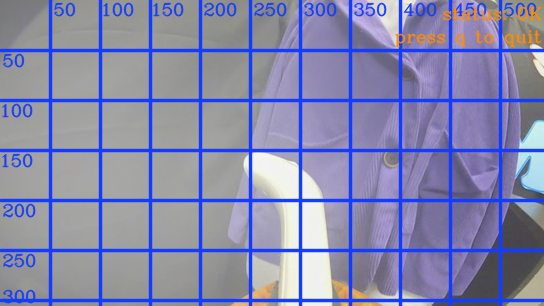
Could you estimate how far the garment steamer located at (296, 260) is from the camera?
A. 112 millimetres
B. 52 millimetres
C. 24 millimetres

A. 112 millimetres

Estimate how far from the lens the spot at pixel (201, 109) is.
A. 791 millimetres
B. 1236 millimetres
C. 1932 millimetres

A. 791 millimetres

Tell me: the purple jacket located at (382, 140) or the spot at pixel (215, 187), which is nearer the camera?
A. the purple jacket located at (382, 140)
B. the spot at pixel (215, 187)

A. the purple jacket located at (382, 140)

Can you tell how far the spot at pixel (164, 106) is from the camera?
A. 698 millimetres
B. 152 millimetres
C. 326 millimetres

A. 698 millimetres

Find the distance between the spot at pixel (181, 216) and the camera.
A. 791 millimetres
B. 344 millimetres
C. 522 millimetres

A. 791 millimetres

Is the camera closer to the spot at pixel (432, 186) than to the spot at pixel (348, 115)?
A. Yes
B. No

A. Yes

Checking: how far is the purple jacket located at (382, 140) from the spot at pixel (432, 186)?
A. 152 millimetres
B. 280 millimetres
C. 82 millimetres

C. 82 millimetres

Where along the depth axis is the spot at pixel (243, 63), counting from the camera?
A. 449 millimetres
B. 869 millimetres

B. 869 millimetres

